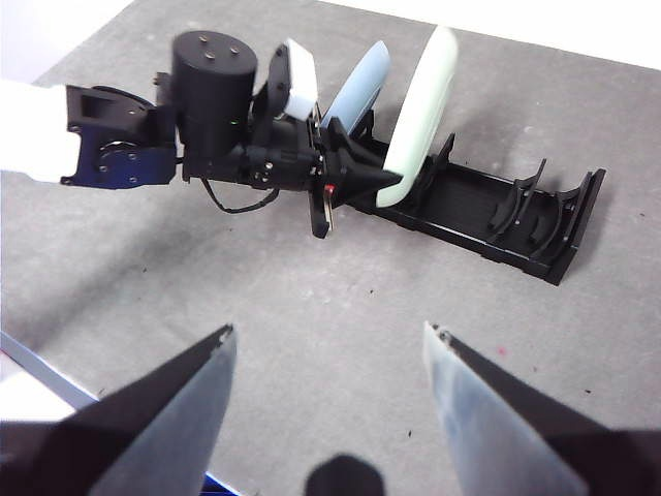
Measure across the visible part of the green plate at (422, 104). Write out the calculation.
Real size ≈ 17.7 cm
Edges: (390, 205), (449, 29)
Size in pixels = sqrt((449 - 390)^2 + (205 - 29)^2) = 186 px
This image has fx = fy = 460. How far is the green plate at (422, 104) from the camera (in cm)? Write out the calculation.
Depth = focal length * real size / size in pixels = 460 * 17.7 / 186 = 43.8 cm
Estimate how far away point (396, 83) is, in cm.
75.4
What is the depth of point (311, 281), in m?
0.577
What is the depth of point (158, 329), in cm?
56.4
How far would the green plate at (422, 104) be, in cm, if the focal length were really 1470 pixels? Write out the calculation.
Depth = focal length * real size / size in pixels = 1470 * 17.7 / 186 = 139.9 cm
